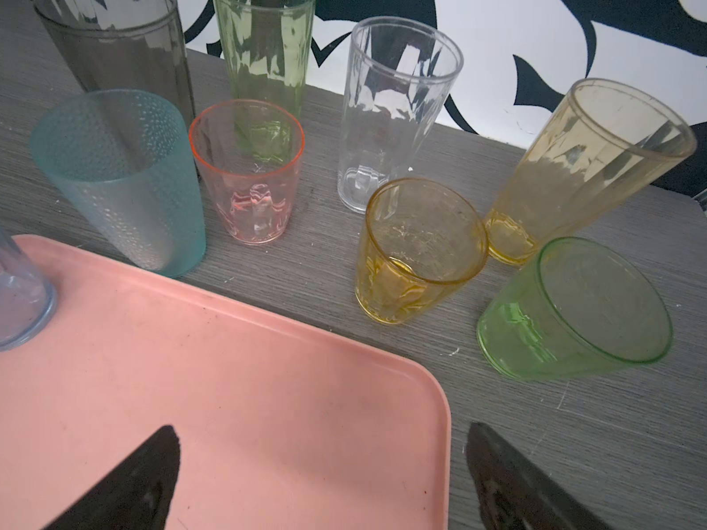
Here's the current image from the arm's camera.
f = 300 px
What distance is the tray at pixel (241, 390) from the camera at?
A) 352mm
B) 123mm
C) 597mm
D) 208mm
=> D
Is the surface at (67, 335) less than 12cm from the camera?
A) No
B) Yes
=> A
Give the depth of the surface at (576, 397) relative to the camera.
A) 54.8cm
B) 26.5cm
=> B
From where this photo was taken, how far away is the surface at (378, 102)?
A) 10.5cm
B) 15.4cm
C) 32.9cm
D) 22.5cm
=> D
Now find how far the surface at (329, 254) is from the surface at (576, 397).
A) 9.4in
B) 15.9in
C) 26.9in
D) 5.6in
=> A
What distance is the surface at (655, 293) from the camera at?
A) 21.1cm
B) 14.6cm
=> A
